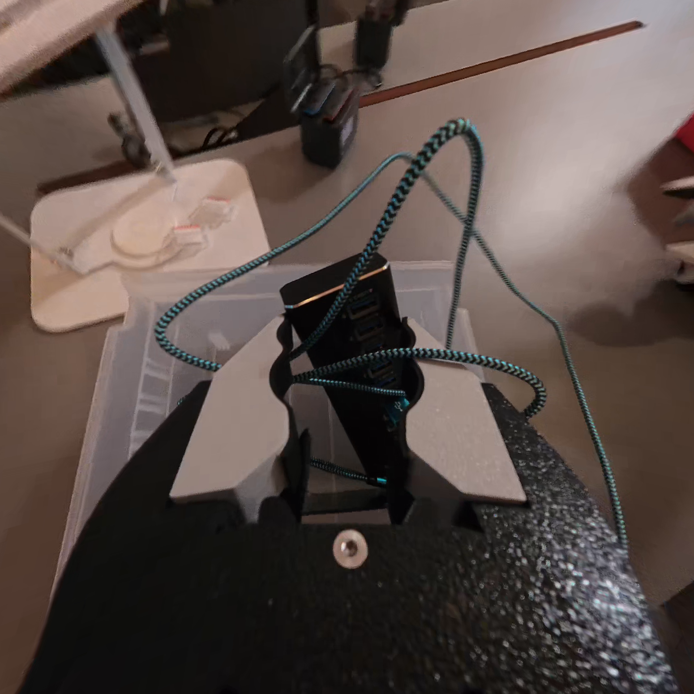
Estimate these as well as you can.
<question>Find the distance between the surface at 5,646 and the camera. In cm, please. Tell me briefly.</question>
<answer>Looking through the camera, the surface at 5,646 is about 19.8 centimetres away.</answer>
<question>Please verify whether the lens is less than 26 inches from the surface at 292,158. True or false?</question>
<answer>True</answer>
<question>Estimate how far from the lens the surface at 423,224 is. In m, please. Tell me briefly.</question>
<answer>The distance between the lens and the surface at 423,224 is 0.328 metres.</answer>
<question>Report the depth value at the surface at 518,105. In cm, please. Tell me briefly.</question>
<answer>Looking through the camera, the surface at 518,105 is about 39.8 centimetres away.</answer>
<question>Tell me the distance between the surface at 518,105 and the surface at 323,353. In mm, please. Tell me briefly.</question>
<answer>The straight-line distance between the surface at 518,105 and the surface at 323,353 is 491 millimetres.</answer>
